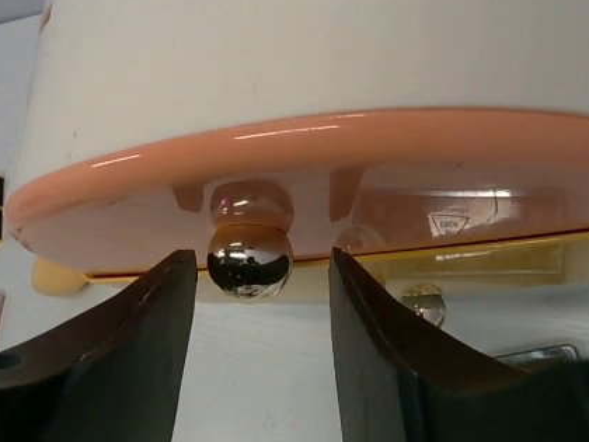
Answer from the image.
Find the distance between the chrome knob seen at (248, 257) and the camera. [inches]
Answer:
Roughly 5.3 in.
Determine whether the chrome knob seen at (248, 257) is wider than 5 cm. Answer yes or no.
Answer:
no
